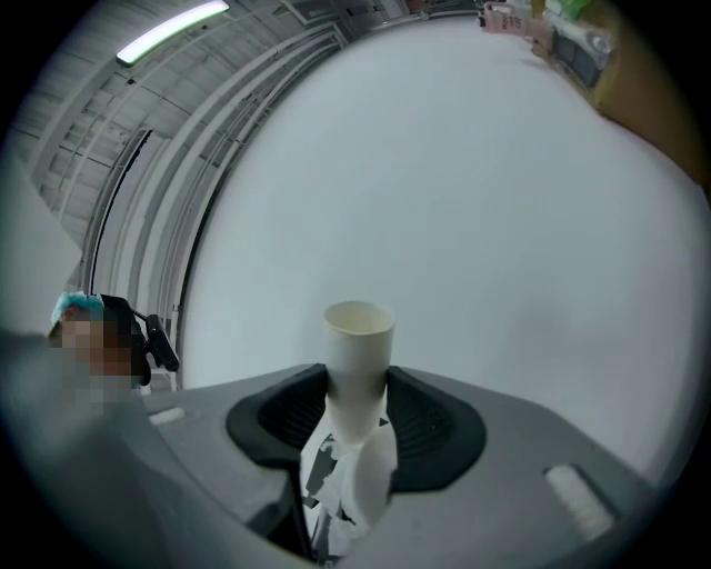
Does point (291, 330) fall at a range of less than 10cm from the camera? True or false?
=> False.
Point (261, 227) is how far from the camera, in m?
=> 0.512
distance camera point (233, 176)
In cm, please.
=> 96.3
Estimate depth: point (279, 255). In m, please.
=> 0.421
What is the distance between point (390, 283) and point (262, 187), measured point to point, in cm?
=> 70.1
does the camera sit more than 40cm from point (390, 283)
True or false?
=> False.
